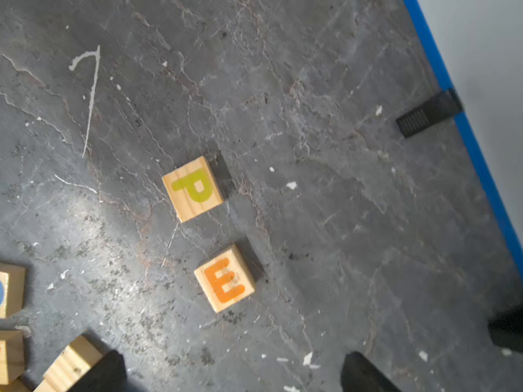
gripper translation to the wooden block at (189, 182): Left 1.2 inches, up 1.2 inches and forward 3.6 inches
